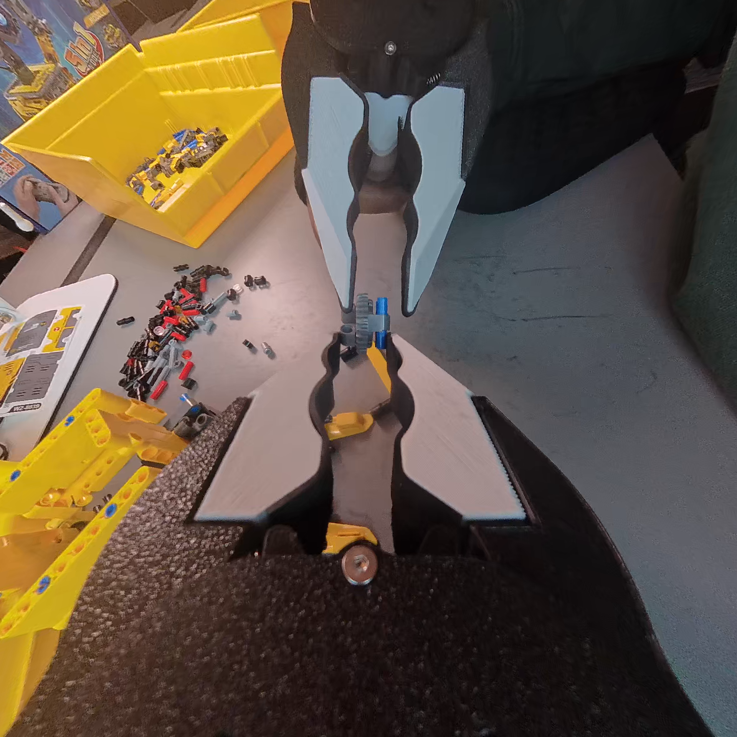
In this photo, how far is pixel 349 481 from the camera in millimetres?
172

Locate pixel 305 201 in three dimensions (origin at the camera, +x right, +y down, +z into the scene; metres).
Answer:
(-0.034, -0.090, 0.166)

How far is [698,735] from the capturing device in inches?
1.55

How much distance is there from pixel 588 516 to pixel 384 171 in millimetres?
196

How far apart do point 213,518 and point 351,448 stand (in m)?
0.121

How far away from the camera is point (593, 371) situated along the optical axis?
161mm

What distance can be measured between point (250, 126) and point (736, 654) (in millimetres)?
460

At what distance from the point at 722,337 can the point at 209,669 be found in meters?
0.217

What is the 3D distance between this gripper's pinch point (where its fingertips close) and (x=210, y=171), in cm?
26.7

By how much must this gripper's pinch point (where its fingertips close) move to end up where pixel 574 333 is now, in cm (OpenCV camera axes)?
(11.5, -0.5, 2.0)

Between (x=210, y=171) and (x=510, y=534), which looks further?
(x=210, y=171)

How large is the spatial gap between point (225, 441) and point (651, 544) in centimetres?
16.6

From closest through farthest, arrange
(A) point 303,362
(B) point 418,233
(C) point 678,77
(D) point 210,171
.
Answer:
(A) point 303,362
(B) point 418,233
(C) point 678,77
(D) point 210,171

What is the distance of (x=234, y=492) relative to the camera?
0.068 m

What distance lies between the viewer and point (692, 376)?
0.147 meters

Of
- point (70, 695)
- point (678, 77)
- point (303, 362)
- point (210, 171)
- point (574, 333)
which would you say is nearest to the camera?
point (70, 695)

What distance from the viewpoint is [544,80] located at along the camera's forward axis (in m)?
0.221

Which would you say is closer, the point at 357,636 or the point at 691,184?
the point at 357,636

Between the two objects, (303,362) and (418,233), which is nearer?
(303,362)

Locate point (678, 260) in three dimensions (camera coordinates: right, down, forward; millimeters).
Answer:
(175, -61, 174)

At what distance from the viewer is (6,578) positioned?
128mm

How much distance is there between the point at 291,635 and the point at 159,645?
0.018m

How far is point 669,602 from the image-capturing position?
11.6 cm

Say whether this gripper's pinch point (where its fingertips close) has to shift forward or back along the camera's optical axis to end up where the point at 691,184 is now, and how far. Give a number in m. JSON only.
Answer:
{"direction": "forward", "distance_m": 0.037}

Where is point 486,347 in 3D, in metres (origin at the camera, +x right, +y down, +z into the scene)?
(0.071, -0.012, 0.184)

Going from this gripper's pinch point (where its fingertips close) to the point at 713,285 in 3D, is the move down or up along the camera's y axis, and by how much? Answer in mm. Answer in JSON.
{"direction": "up", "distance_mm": 23}

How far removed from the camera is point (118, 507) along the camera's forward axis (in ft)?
0.396
